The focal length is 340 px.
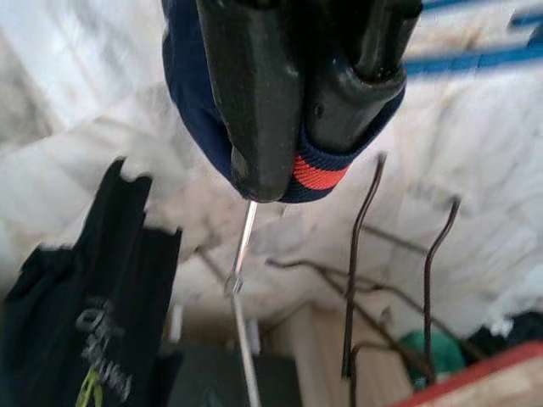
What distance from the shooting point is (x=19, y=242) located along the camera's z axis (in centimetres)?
116.9

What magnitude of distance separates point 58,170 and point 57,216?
20.1cm

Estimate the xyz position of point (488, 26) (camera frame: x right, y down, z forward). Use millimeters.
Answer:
(556, -471, 863)

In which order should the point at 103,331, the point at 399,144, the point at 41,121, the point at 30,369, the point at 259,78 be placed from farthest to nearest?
the point at 399,144 > the point at 41,121 > the point at 103,331 > the point at 30,369 > the point at 259,78

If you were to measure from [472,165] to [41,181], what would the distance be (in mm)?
1393

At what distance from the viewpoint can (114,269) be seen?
65.5cm

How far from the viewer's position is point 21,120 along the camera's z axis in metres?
0.859

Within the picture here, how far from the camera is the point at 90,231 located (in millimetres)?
657

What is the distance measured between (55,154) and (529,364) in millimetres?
1115

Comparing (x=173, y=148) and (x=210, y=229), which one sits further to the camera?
(x=210, y=229)

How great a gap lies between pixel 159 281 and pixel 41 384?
0.419 metres

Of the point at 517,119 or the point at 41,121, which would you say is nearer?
the point at 41,121

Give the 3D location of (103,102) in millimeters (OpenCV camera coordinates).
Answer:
(-420, -270, 844)

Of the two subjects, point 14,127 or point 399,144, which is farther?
point 399,144

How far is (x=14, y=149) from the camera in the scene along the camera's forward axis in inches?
35.95

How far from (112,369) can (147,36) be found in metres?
0.688

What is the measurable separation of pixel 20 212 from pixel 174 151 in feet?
1.841

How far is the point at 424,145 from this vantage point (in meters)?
1.084

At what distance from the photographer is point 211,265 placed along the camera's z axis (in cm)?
113.4

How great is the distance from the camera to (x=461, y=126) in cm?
106.2

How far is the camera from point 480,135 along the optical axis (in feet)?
3.593

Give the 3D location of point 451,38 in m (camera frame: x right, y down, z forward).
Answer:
(0.473, -0.450, 0.882)

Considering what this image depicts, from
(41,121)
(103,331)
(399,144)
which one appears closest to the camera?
(103,331)
